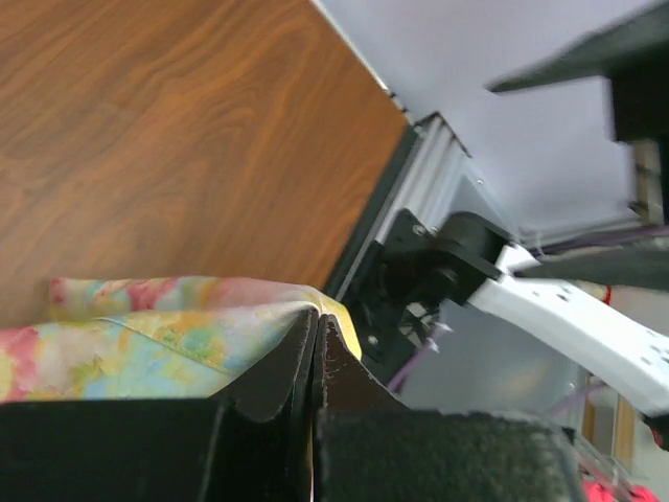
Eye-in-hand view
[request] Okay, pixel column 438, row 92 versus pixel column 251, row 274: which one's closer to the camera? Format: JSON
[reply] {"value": "pixel column 251, row 274"}
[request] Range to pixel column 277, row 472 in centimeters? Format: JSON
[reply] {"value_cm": 5.4}
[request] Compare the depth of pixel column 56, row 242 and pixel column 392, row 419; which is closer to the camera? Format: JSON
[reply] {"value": "pixel column 392, row 419"}
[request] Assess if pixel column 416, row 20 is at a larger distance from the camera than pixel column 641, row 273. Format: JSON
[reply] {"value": true}
